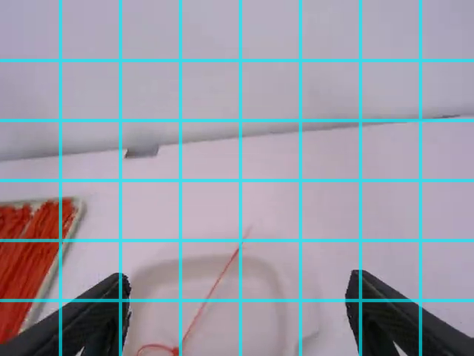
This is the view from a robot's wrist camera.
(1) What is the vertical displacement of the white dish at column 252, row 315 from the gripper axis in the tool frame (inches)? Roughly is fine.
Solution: It's 8 inches down.
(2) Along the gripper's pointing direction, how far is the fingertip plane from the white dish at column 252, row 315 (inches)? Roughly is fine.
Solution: About 6 inches, forward only.
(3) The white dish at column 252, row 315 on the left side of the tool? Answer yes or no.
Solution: No.
